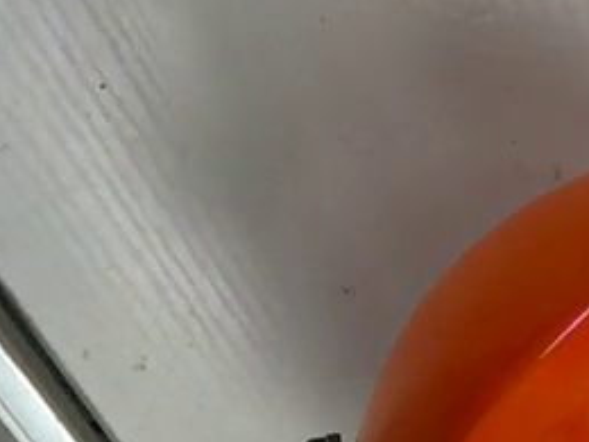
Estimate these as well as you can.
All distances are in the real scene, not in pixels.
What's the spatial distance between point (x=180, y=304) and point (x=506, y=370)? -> 120 millimeters
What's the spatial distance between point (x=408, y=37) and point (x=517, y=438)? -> 86 millimeters
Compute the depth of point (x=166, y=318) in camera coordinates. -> 208 millimeters
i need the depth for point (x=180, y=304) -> 207 millimeters
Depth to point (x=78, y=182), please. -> 196 millimeters
